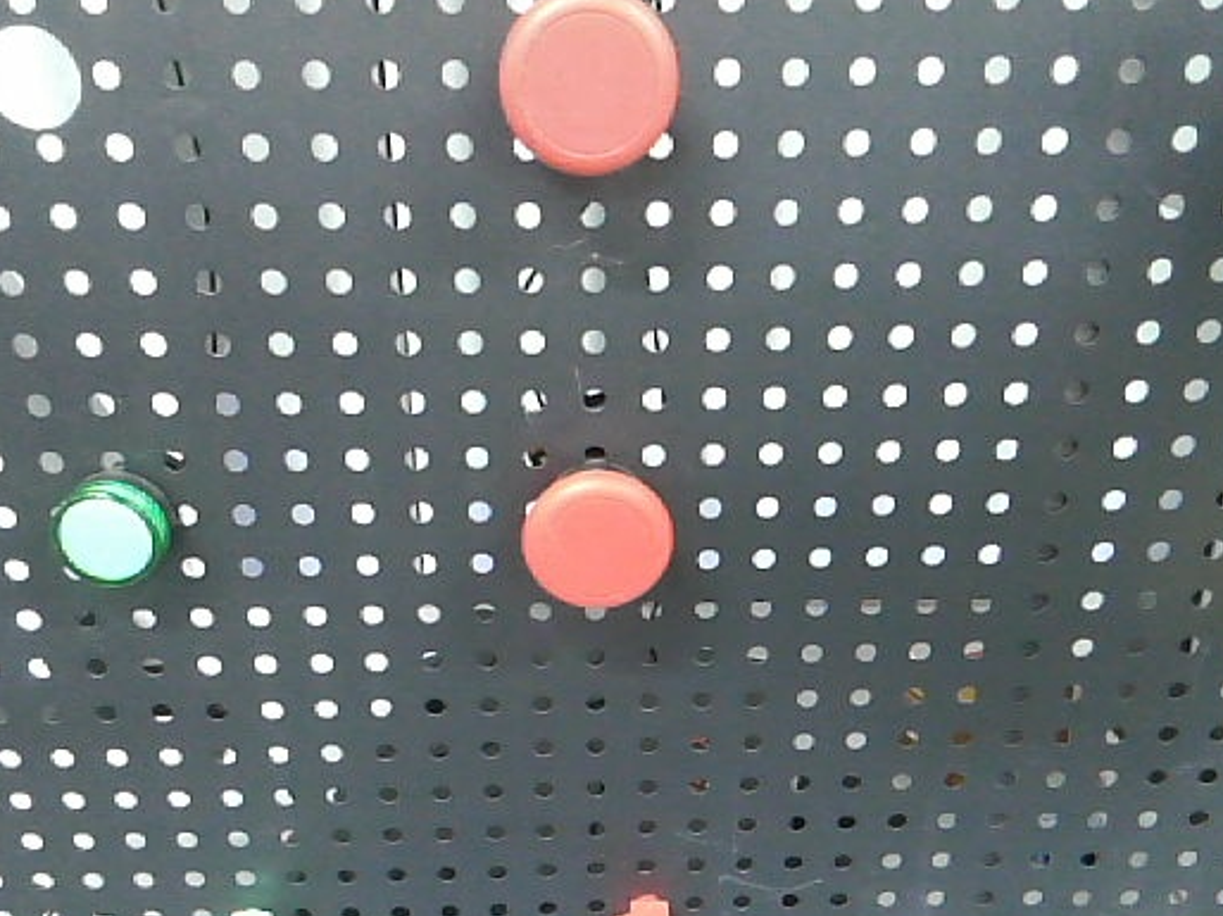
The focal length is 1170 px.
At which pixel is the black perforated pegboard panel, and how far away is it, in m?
(415, 565), 0.325 m
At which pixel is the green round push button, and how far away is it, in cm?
(108, 529), 30.4 cm
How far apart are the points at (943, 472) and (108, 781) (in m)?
0.262
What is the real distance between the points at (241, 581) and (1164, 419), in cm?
25.5
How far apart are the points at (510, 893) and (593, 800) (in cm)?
4.4
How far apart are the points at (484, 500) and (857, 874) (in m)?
0.177
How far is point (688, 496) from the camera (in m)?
0.319
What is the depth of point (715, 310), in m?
0.297
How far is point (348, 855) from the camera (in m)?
0.368
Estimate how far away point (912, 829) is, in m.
0.373
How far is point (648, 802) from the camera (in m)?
0.364
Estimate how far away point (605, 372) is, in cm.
30.2
